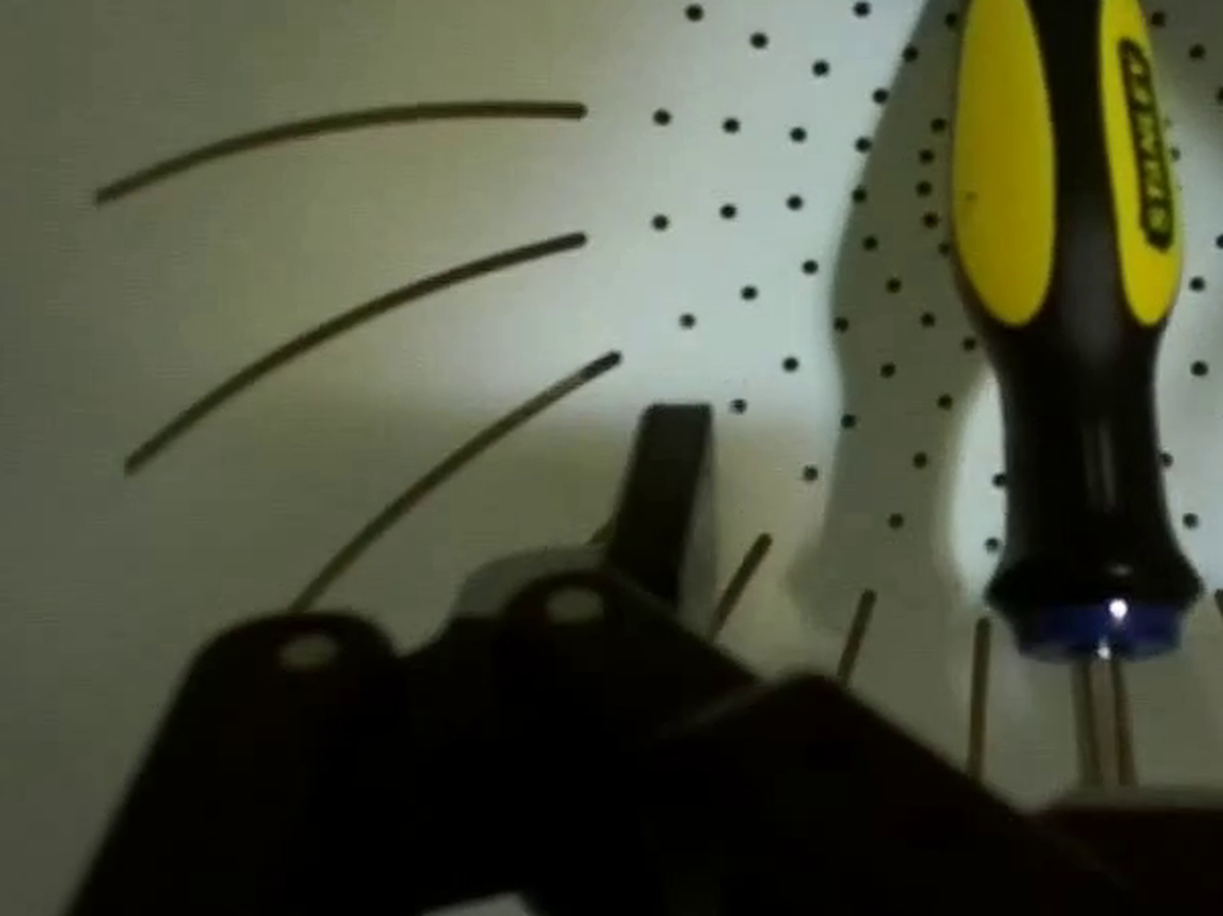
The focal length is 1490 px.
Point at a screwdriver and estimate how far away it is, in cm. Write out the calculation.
Position in the image: (1065, 192)
Edge pixels: (964, 295), (1179, 283)
Span in pixels = √((1179 - 964)² + (295 - 283)²) = 215 px
Actual span ≈ 2.6 cm
Distance from the camera = focal length · actual span / span in pixels = 1490 · 2.6 / 215 = 18.0 cm
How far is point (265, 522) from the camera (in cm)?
17.6
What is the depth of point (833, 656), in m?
0.240
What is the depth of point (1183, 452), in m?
0.237
